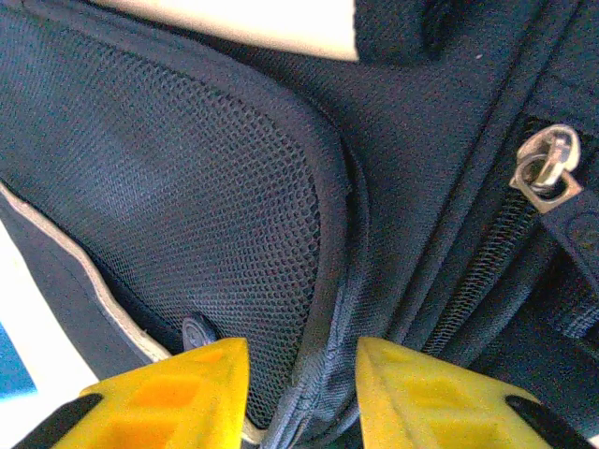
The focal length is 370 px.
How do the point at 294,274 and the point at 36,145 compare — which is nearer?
the point at 294,274

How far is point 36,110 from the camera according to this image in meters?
0.144

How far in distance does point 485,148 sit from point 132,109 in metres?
0.097

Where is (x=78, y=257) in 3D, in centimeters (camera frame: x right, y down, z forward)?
(-10.3, 1.6, 17.1)

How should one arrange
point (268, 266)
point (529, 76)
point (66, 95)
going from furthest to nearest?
point (66, 95), point (268, 266), point (529, 76)

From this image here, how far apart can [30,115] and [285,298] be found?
136 millimetres

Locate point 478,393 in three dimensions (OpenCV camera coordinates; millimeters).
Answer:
(32, 30, 64)

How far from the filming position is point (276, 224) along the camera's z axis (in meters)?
0.089

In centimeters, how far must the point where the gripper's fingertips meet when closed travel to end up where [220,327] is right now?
3.5

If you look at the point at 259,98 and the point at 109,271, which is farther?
the point at 109,271

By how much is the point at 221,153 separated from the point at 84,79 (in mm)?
63

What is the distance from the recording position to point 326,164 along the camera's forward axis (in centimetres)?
7.9

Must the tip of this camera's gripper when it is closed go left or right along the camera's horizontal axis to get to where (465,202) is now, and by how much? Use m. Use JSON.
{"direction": "right", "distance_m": 0.036}

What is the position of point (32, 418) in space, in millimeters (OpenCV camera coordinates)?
(-446, 326, 612)

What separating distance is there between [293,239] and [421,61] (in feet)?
0.153

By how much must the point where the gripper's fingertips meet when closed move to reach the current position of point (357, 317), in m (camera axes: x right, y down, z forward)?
(0.015, -0.008, 0.008)

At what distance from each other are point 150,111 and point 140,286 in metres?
0.072

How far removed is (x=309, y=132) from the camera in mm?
79

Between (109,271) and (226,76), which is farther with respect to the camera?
(109,271)

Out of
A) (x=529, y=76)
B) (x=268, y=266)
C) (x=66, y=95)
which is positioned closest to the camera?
(x=529, y=76)

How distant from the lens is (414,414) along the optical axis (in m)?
0.059

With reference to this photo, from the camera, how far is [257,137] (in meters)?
0.085

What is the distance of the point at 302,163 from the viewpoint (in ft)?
0.262

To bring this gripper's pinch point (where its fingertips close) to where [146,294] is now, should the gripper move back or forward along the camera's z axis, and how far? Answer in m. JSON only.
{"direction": "forward", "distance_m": 0.049}

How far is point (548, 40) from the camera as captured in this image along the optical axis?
0.066 meters

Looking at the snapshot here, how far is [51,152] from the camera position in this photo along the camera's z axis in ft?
0.499

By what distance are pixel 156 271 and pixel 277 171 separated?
0.245 feet
